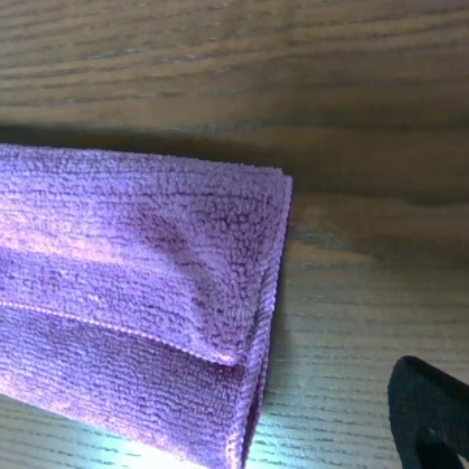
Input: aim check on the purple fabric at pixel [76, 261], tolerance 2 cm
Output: Nope
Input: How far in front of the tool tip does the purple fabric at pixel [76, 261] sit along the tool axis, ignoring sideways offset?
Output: Around 78 mm
